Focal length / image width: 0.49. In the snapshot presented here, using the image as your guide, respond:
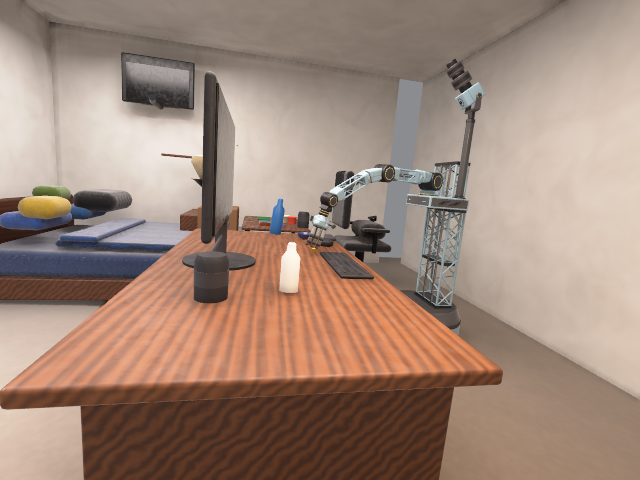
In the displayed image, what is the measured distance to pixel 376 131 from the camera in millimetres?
4811

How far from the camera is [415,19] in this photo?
3117 millimetres

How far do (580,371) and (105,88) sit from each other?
5608mm

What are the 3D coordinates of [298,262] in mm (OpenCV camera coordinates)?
(-79, 83, 1199)

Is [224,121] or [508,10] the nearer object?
[224,121]

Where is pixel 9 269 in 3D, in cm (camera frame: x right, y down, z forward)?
(-244.2, 23.2, 255.8)

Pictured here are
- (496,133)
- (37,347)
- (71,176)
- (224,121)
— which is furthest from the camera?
(71,176)

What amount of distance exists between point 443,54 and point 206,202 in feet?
12.834

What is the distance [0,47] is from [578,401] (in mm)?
5542

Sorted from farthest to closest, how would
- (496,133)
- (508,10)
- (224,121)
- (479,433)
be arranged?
(496,133), (508,10), (479,433), (224,121)

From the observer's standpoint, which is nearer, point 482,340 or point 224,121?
point 224,121

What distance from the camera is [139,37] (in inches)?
158.69

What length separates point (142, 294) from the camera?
1.076 meters

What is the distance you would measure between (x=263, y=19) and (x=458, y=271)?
3485 millimetres

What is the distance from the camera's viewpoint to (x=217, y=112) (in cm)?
104.7

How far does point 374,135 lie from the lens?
15.802 ft

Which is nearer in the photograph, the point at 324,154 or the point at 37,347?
the point at 37,347

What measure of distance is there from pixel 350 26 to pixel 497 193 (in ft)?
7.470

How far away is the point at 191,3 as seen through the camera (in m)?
3.164

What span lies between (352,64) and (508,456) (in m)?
4.454

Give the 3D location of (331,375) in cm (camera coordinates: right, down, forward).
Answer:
(2.5, 29.5, 70.7)

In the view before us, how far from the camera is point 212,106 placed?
40.26 inches

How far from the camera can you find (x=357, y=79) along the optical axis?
15.177 feet
